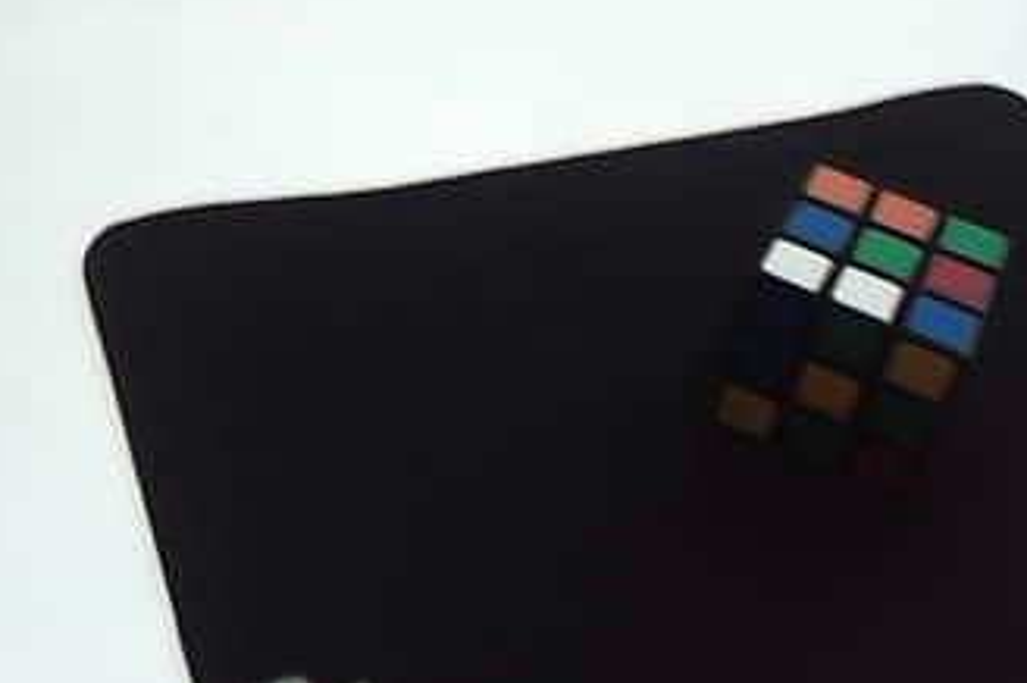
<question>How long is the cube at (875,286) in reality, in cm? Tell me briefly.</question>
<answer>My estimate is 8.2 centimeters.</answer>
<question>Depth to the cube at (875,286), please. Report lengths in cm. Tell me briefly.</question>
<answer>37.6 centimeters from the camera.</answer>
<question>Give me the width of the cube at (875,286), please. Report lengths in cm. Tell me briefly.</question>
<answer>Around 5.5 centimeters, I'd say.</answer>
